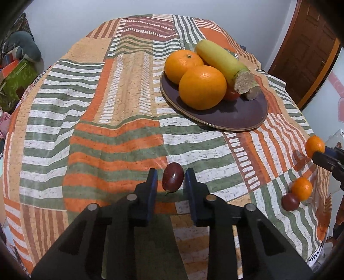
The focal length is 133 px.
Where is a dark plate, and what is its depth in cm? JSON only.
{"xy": [236, 116], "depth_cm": 17.8}
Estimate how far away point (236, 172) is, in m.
0.126
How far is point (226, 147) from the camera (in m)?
0.144
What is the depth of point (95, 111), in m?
0.167
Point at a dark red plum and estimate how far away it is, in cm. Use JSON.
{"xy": [172, 180], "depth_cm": 11.1}
